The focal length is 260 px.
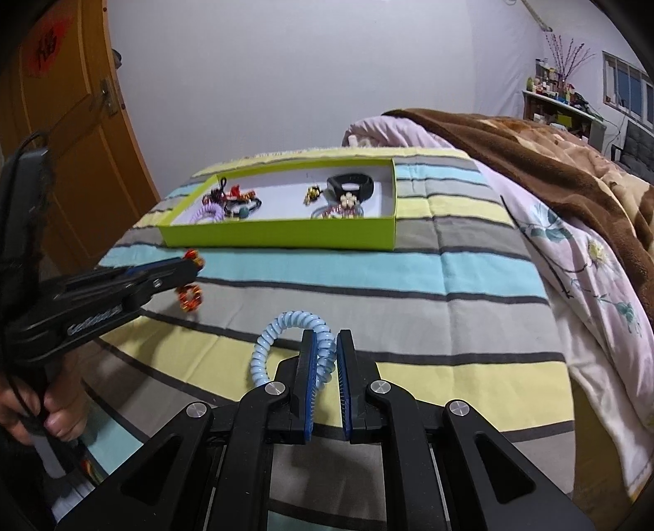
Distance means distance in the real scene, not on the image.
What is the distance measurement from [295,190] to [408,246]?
0.611 feet

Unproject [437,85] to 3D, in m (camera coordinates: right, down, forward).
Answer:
(0.701, -1.150, 1.203)

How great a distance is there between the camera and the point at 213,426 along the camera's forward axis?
2.23 inches

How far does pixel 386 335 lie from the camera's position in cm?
15.9

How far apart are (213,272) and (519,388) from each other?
27.0cm

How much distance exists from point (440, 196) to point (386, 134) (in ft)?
1.387

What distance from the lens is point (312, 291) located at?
197mm

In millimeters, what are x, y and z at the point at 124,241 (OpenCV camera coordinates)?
(-345, -44, 331)

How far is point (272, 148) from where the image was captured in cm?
127.0

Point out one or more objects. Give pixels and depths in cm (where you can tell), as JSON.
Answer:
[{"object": "wooden door", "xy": [69, 141]}, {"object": "charm", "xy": [189, 296], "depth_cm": 17.0}, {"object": "lime-green tray", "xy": [284, 236], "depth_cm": 23.2}, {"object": "pale blue spiral hair tie", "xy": [280, 323]}]

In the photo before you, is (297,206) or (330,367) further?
(297,206)

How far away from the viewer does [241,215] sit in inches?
11.50

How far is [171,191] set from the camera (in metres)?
1.247

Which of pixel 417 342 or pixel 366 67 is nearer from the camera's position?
pixel 417 342

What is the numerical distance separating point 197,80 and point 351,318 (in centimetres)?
139.2

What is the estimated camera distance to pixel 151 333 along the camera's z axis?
0.183 meters

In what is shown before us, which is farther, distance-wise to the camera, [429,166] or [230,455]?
[429,166]

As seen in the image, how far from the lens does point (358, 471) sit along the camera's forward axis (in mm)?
98
